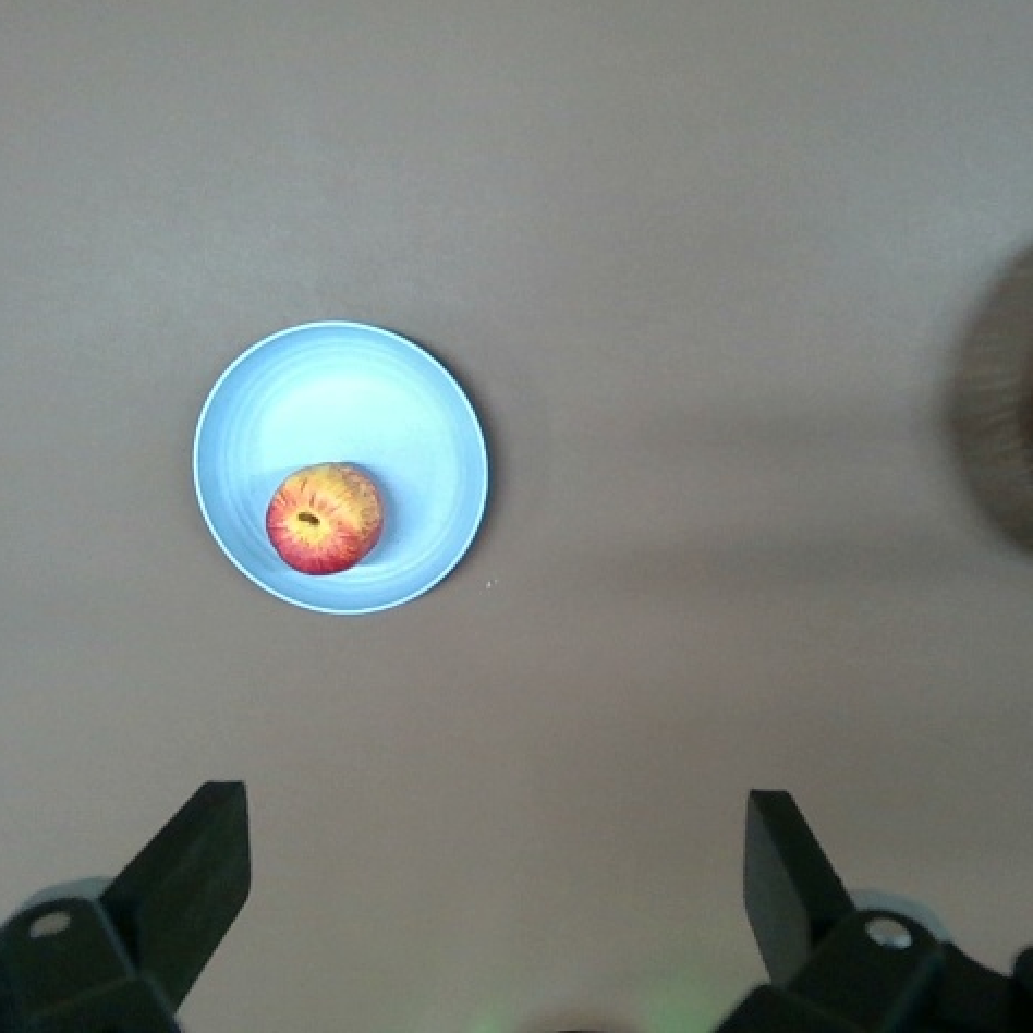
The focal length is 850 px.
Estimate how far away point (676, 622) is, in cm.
61.5
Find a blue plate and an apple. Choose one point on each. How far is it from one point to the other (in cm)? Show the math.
Blue plate: at (347, 391), depth: about 57.8 cm
Apple: at (321, 519), depth: about 53.7 cm
Gap in the image plane: about 8.8 cm
Depth gap = 57.8 - 53.7 = 4.1 cm
Total distance = sqrt(gap in the image plane^2 + depth gap^2) = sqrt(8.8^2 + 4.1^2) = 9.7 cm
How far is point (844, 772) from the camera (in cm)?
63.7
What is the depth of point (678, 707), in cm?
62.8
